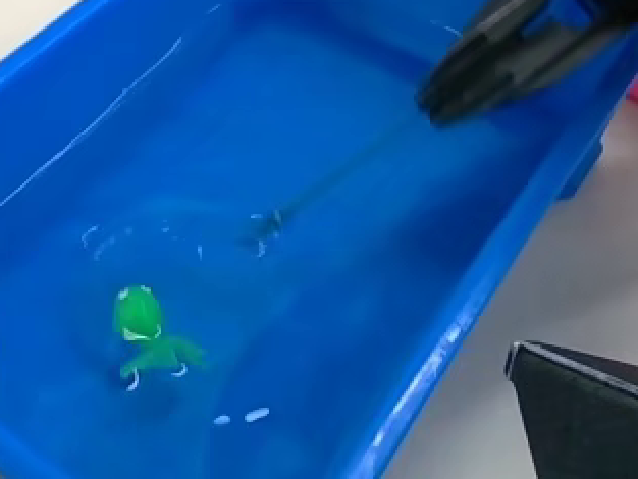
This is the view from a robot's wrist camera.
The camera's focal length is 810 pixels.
The estimated depth of pixel 137,133 from the camera is 35 cm.
Pixel 137,133 and pixel 78,243 sit about 6 cm from each other.
The estimated depth of pixel 341,215 from the camera is 33 cm.
